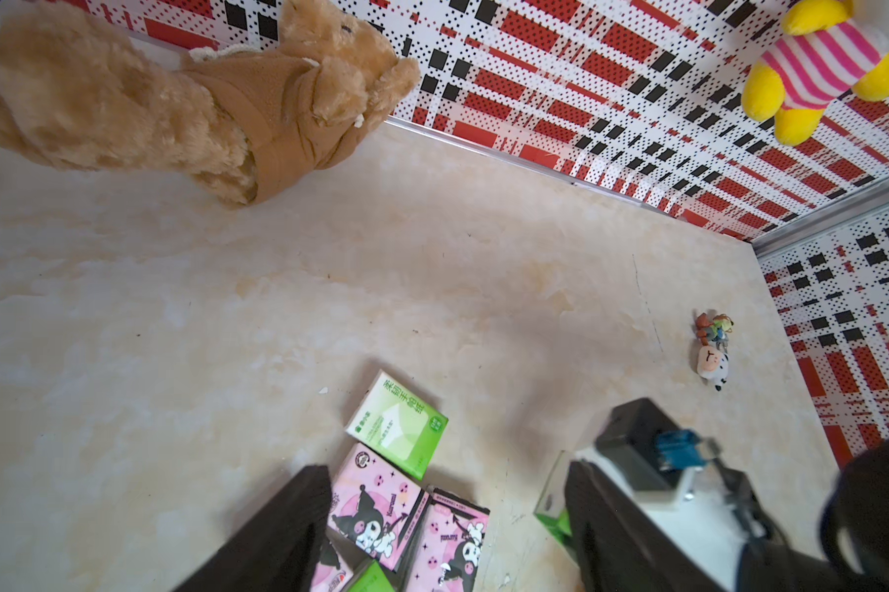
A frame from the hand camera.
How far forward of the tool tip is the green pack located at (394,424), along the tool axis?
a: 51.6 in
b: 5.4 in
c: 11.5 in
d: 24.3 in

b: 5.4 in

Gripper tips nearest to the brown plush bear or the pink pack located at (378,504)?
a: the pink pack
b: the brown plush bear

a: the pink pack

Sideways distance, fingertips to the green pack located at (394,424)?
a: right 1.7 in
b: left 1.7 in

b: left 1.7 in

